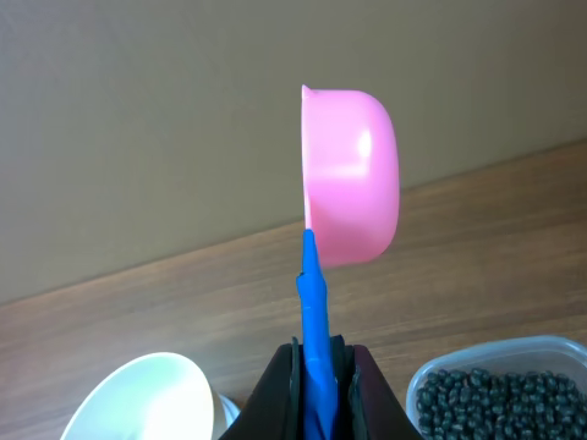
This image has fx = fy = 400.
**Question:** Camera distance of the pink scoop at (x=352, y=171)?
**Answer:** 4.9 inches

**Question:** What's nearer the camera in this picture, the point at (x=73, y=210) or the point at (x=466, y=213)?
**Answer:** the point at (x=466, y=213)

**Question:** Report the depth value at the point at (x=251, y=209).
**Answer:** 24.4 inches

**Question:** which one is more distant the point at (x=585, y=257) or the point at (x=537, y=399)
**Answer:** the point at (x=585, y=257)

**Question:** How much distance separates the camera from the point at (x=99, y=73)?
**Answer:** 18.4 inches

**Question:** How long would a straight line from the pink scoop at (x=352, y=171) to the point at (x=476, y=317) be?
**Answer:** 14.6 inches

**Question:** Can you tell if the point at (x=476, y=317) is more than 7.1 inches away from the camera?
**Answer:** yes

